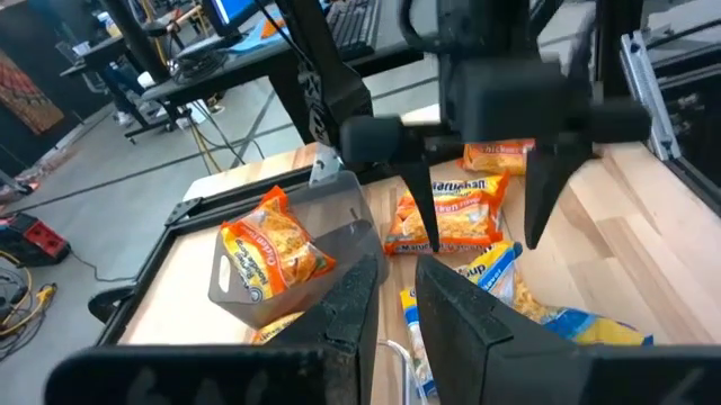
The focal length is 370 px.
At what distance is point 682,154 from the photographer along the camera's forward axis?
0.403 meters

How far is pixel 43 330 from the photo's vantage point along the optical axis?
212.5 centimetres

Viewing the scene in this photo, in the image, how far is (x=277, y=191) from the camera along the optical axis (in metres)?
0.471

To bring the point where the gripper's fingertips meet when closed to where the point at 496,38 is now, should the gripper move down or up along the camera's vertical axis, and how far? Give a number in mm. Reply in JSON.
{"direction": "up", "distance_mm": 116}

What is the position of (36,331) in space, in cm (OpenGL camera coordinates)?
(-193.7, -74.2, -213.7)

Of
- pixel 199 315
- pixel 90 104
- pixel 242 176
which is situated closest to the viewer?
pixel 199 315

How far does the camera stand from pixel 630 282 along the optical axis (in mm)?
321

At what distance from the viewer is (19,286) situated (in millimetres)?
2541

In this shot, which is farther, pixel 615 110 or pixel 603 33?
pixel 603 33

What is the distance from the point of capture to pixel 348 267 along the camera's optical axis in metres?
0.393

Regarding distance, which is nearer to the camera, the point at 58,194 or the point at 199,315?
the point at 199,315

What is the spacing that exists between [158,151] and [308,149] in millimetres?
3588

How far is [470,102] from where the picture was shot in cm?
17.5

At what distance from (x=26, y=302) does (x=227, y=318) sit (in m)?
2.870

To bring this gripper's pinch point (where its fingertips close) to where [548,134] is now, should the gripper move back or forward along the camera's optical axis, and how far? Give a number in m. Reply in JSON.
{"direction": "forward", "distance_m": 0.069}

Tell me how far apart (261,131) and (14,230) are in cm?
182.9

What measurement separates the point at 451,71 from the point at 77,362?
0.740 ft

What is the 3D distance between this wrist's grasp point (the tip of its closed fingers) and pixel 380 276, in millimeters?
307

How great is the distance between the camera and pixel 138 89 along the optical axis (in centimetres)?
403.4

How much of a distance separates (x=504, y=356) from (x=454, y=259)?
0.362 metres

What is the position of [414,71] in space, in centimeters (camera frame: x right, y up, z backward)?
(40.9, 110.0, -297.1)

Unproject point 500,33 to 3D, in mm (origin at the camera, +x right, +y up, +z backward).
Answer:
(79, 100, -208)

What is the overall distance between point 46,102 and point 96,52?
2.085 meters

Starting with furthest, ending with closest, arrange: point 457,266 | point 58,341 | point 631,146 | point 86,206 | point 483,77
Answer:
point 86,206 > point 58,341 > point 631,146 > point 457,266 > point 483,77

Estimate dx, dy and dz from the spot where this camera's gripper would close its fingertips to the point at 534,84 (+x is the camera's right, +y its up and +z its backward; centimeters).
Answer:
(6.8, 7.5, -5.7)

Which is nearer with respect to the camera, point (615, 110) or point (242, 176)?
point (615, 110)

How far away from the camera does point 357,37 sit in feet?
2.663
